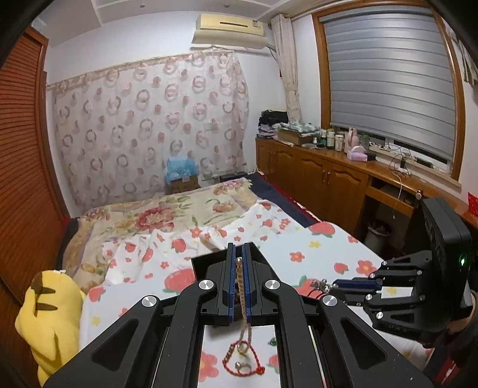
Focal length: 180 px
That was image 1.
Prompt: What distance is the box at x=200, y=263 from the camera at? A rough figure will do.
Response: Around 34 centimeters

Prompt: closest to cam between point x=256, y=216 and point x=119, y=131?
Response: Point x=256, y=216

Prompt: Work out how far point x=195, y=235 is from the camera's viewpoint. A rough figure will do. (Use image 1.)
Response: Around 88 centimeters

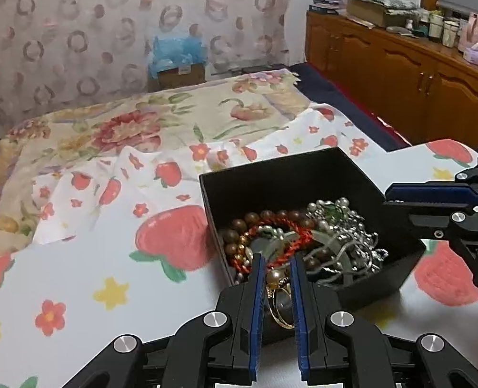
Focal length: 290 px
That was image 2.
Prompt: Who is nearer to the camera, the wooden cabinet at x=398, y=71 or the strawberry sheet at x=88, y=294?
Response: The strawberry sheet

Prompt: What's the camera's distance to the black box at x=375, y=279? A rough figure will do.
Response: Around 16 centimeters

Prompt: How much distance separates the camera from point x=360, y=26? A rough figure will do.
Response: Around 144 centimeters

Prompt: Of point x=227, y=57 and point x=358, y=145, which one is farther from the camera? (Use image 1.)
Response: Point x=227, y=57

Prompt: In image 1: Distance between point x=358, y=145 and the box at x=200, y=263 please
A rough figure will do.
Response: Around 159 centimeters

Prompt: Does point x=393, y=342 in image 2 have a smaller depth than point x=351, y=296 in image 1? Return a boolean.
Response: True

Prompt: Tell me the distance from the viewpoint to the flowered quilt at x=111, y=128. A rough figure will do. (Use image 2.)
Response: Around 102 centimeters

